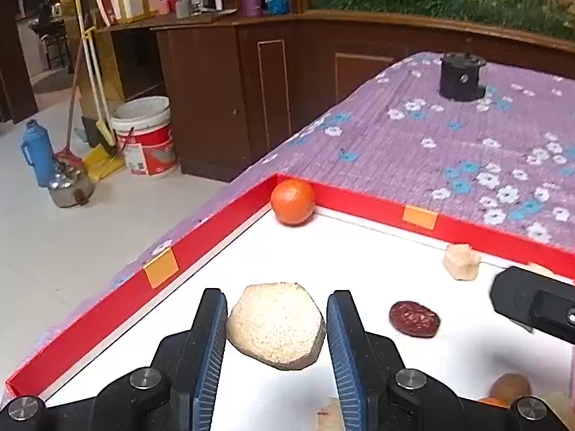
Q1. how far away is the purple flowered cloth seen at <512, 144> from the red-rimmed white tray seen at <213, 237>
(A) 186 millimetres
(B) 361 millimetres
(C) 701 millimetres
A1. (B) 361 millimetres

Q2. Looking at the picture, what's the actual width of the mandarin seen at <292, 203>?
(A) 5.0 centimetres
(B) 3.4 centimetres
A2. (B) 3.4 centimetres

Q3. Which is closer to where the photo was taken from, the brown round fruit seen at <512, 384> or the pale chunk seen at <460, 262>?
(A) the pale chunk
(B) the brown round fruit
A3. (B) the brown round fruit

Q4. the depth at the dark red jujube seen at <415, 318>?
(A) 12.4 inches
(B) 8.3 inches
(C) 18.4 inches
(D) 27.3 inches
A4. (B) 8.3 inches

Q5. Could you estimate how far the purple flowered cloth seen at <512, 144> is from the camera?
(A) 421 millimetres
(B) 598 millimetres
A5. (A) 421 millimetres

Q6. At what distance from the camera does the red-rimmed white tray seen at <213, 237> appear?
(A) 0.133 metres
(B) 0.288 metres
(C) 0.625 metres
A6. (B) 0.288 metres

